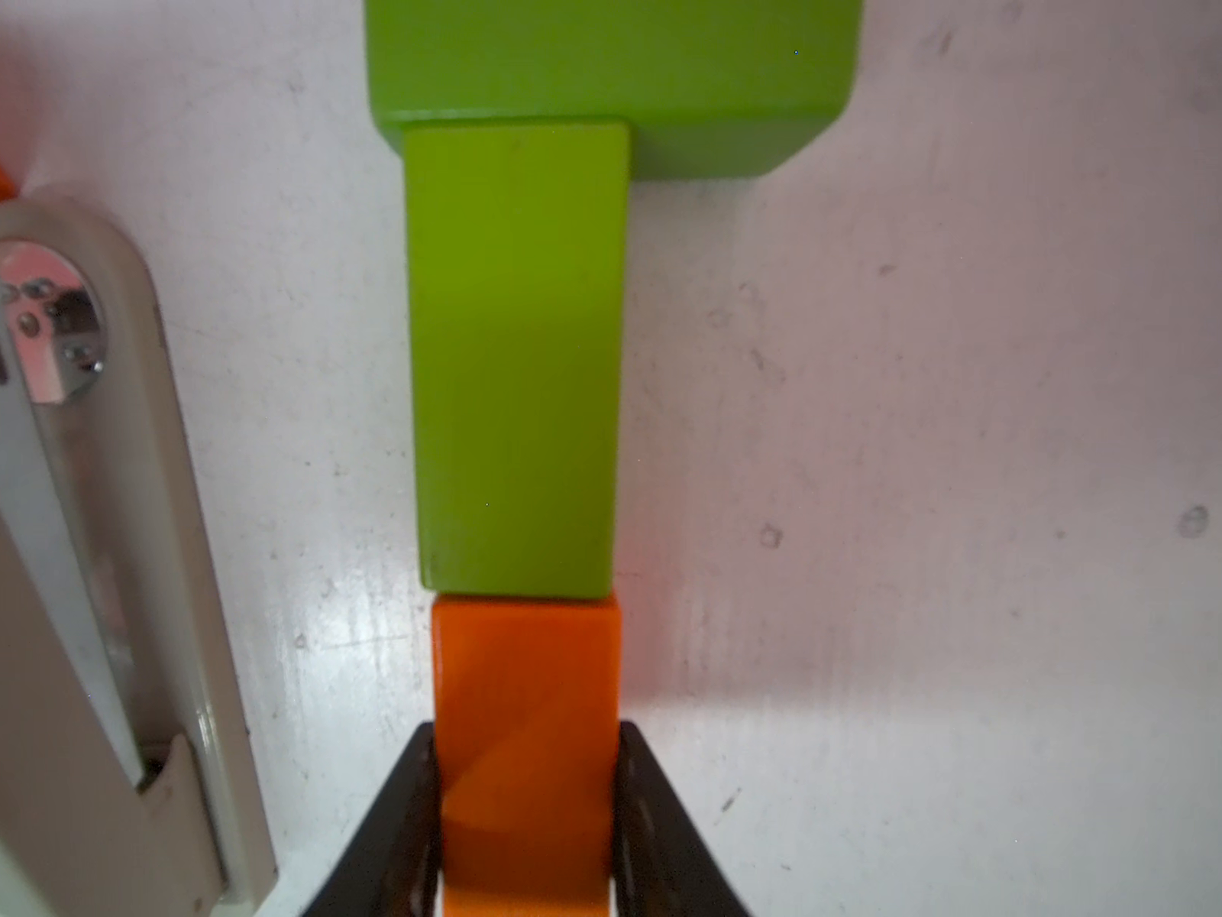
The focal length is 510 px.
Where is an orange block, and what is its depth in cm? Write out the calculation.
Position in the image: (527, 659)
Edge pixels: (437, 756), (616, 756)
Size in the image = 616 - 437 = 179 px
True size: about 2.9 cm
Distance = focal length * true size / size in the image = 510 * 2.9 / 179 = 8.3 cm
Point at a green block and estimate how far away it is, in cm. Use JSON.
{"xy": [515, 358], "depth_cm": 7.4}
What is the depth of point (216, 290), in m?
0.10
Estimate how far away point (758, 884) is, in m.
0.12
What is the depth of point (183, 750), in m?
0.11
